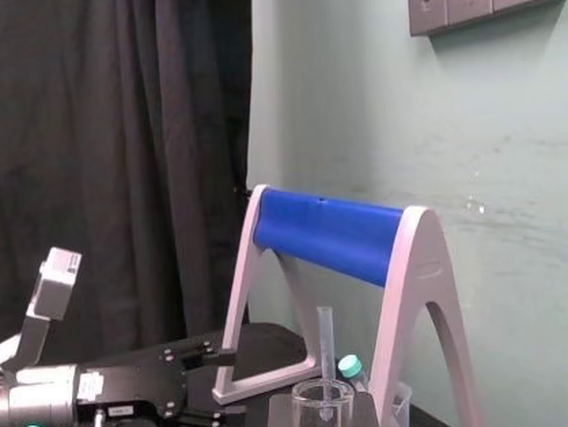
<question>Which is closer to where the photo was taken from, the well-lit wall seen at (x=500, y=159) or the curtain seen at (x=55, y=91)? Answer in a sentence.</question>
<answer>Between the well-lit wall seen at (x=500, y=159) and the curtain seen at (x=55, y=91), the one closer to the camera is the well-lit wall.</answer>
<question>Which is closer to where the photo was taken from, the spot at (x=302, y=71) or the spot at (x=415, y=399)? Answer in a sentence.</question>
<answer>Between the spot at (x=302, y=71) and the spot at (x=415, y=399), the one closer to the camera is the spot at (x=415, y=399).</answer>
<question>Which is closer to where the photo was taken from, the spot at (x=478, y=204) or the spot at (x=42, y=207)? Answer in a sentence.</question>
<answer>Between the spot at (x=478, y=204) and the spot at (x=42, y=207), the one closer to the camera is the spot at (x=478, y=204).</answer>
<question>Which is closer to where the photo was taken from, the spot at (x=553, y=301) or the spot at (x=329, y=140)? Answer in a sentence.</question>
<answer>Between the spot at (x=553, y=301) and the spot at (x=329, y=140), the one closer to the camera is the spot at (x=553, y=301).</answer>
